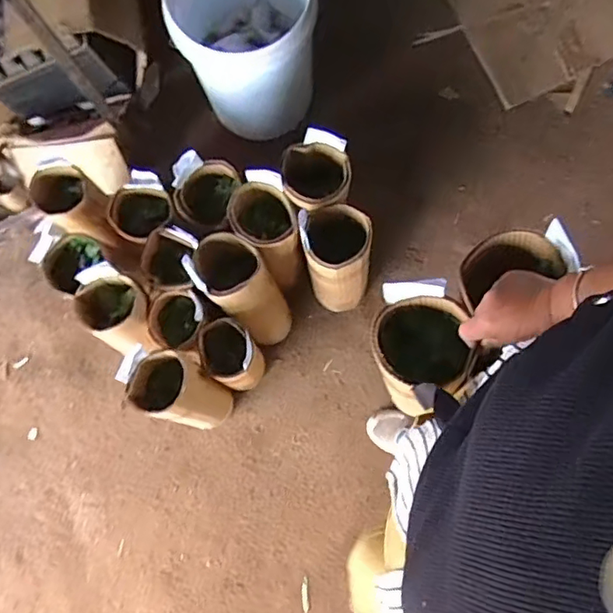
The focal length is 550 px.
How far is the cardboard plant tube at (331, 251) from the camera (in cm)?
117.9
